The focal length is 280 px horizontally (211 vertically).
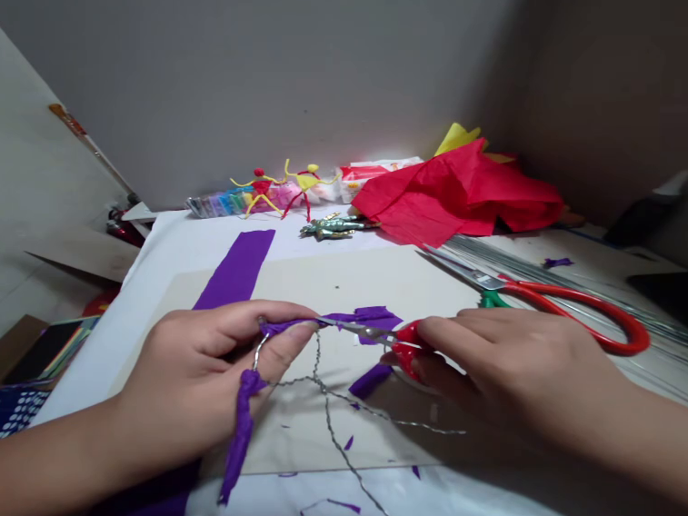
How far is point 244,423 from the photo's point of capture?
10.8 centimetres

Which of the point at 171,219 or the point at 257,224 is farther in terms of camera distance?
the point at 171,219

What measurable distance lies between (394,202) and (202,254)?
0.332 metres

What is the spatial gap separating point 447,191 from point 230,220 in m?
0.395

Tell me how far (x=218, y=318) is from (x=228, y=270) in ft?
0.938

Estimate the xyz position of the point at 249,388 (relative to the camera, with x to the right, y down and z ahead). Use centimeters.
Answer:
(-4.0, 7.2, 11.7)

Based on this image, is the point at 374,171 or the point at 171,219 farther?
the point at 171,219

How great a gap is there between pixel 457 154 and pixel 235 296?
420 millimetres

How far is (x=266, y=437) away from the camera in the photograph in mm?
225

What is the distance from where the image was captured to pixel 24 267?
997mm

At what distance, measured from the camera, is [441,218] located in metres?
0.453

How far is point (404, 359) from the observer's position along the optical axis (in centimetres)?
18.6

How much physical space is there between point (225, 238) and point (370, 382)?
1.213 feet

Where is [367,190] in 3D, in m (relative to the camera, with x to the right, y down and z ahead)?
(0.039, -0.160, 0.499)

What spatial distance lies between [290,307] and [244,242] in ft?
1.134

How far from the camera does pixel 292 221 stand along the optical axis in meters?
0.521

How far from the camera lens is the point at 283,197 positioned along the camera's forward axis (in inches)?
21.34

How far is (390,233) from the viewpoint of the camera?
1.418ft

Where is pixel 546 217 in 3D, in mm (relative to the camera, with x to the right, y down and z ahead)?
(245, -69, 383)

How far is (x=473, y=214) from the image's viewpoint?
0.447m
